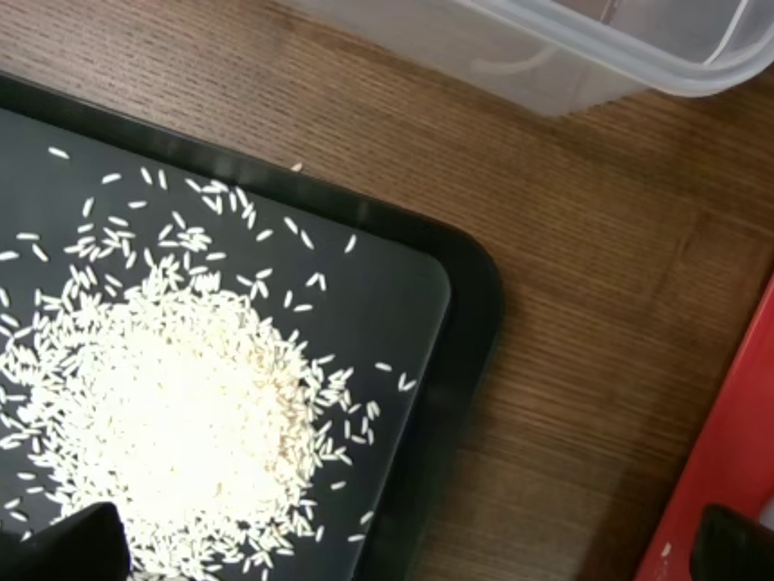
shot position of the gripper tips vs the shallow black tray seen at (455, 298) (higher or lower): Lower
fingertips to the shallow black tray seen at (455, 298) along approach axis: 12.8 cm
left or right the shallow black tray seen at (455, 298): Right
